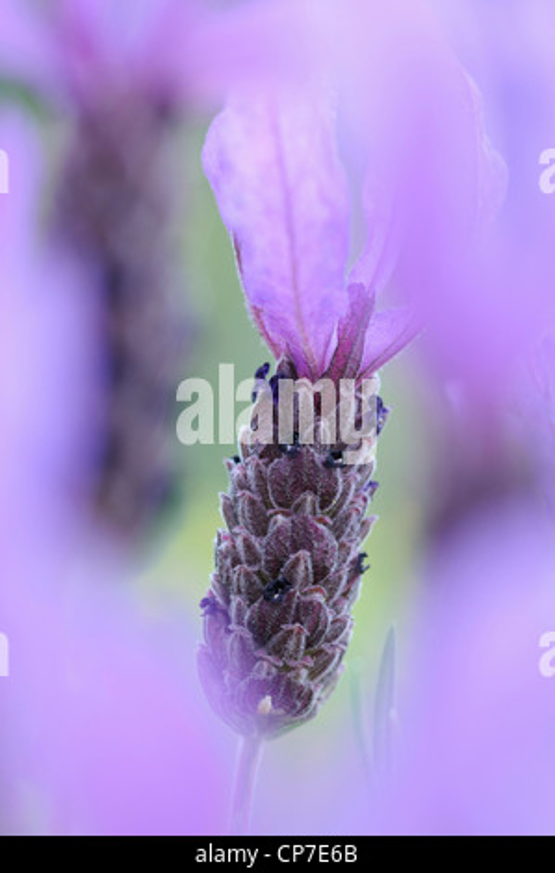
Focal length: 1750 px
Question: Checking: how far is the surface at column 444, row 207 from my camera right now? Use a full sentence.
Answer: From where the picture was taken, the surface at column 444, row 207 is about 0.124 meters away.

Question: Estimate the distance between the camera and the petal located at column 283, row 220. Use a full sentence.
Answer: The estimated depth of the petal located at column 283, row 220 from the camera is 0.116 meters.

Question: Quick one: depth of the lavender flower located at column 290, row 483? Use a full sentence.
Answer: In this image, the depth of the lavender flower located at column 290, row 483 is roughly 0.122 meters.

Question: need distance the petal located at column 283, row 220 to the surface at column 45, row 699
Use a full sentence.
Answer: The direct distance between the petal located at column 283, row 220 and the surface at column 45, row 699 works out to 0.059 meters.

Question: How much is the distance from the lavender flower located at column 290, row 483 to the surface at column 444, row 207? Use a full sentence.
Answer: The 3D distance between the lavender flower located at column 290, row 483 and the surface at column 444, row 207 comes to 0.022 meters.

